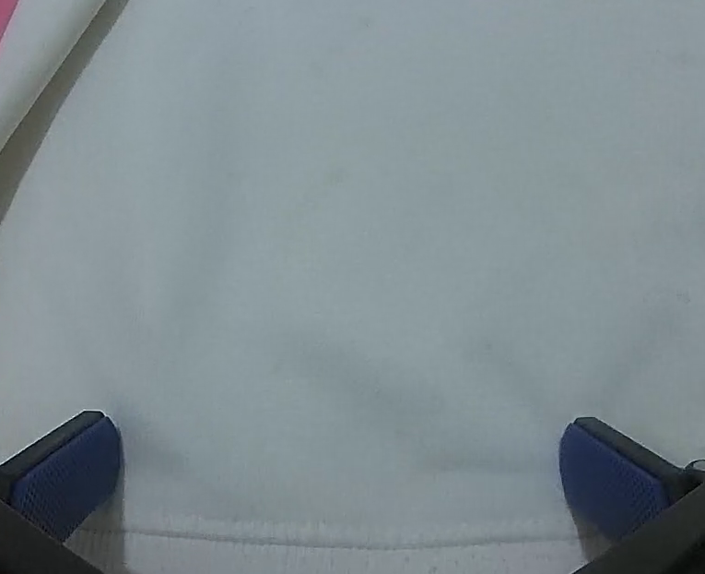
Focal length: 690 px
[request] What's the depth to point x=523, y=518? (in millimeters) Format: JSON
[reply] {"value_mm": 139}
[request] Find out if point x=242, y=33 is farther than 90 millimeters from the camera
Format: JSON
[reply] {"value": true}
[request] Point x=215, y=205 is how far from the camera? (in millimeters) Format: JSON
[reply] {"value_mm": 176}
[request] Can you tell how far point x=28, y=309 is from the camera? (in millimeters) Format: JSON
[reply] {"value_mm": 166}
